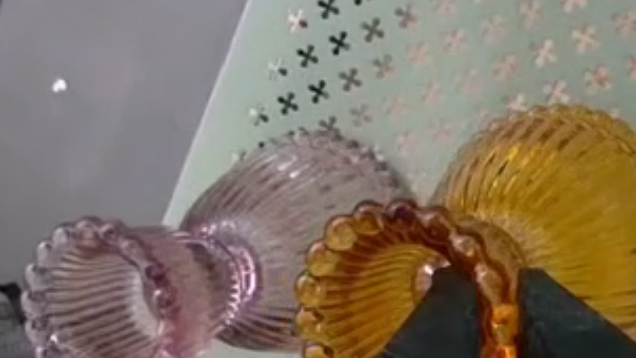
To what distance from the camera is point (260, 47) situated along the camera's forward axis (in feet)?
0.711

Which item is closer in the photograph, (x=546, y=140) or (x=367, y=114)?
(x=546, y=140)

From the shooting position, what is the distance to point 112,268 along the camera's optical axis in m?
0.134

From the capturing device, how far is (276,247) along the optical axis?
0.170m

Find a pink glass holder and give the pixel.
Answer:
[173,285]

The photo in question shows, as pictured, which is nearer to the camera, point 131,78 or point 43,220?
point 131,78

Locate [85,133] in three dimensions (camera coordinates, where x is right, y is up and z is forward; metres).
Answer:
(-0.550, 0.108, 1.758)

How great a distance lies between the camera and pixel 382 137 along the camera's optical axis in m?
0.199

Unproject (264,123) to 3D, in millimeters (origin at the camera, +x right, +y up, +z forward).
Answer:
(-16, 17, 219)

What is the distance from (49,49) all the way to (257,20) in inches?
68.16

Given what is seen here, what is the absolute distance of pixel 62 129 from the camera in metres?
1.799

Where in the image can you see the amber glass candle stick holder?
(563, 211)

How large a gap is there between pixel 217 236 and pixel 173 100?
149.1cm

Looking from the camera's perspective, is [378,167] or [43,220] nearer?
[378,167]

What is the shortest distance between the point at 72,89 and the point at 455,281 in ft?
5.885

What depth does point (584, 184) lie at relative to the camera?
13.3cm

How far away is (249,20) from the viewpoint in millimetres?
218

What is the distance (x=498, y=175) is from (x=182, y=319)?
2.60 inches

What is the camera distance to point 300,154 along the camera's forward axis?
0.633 feet
